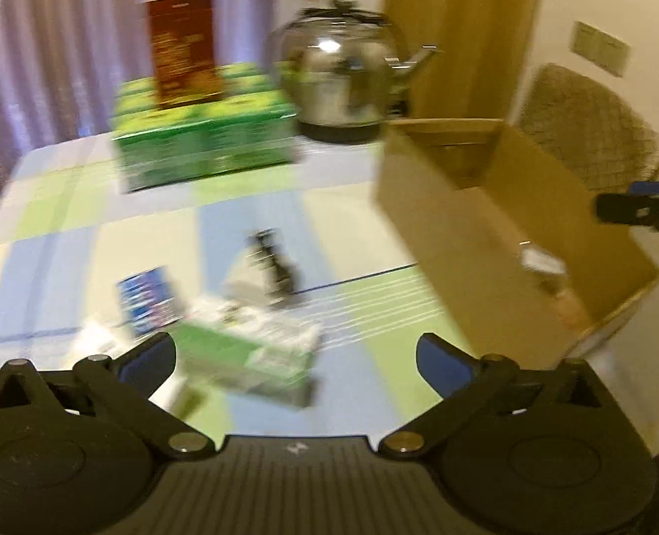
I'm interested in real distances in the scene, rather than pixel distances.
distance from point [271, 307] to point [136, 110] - 36.7cm
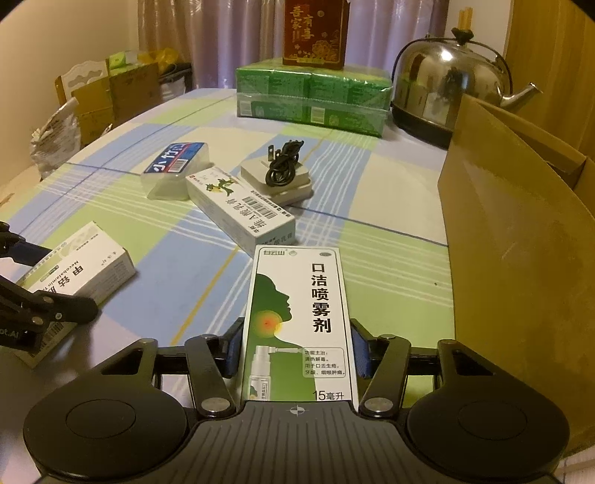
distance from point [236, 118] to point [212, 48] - 122.9cm
